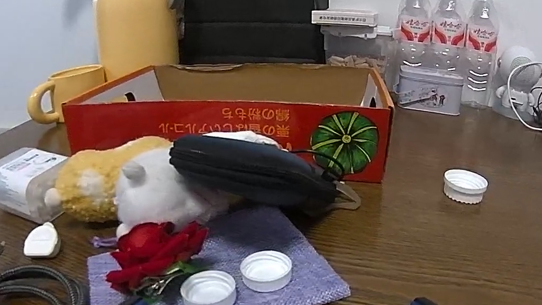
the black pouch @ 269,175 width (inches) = 1.2
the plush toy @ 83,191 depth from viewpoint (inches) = 9.9
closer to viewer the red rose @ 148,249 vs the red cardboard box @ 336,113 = red rose
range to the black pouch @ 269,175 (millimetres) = 200
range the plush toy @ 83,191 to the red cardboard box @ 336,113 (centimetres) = 20.6
